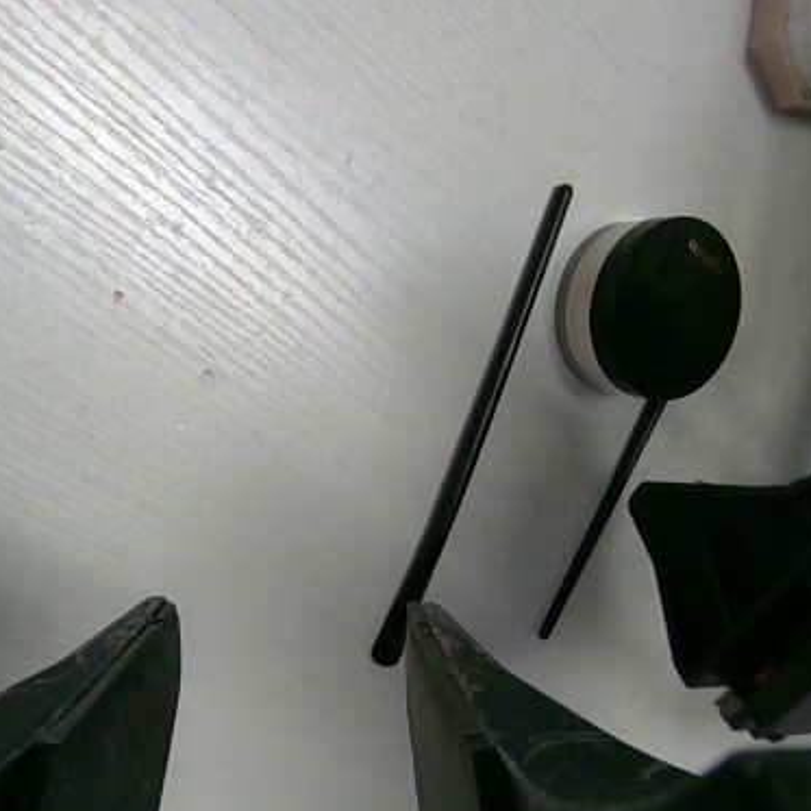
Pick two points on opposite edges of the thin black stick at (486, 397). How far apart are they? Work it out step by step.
True size ≈ 17.8 cm
Endpoints: (381, 665), (569, 187)
Size in pixels = √((569 − 381)² + (665 − 187)²) = 514 px
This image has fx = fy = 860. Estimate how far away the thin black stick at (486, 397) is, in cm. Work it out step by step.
Depth = focal length × true size ÷ size in pixels = 860 × 17.8 ÷ 514 = 29.8 cm
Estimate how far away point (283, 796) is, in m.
0.30
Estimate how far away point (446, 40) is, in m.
0.26
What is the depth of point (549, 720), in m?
0.09
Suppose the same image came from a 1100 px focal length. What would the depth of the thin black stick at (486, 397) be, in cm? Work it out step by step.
Depth = focal length × true size ÷ size in pixels = 1100 × 17.8 ÷ 514 = 38.1 cm
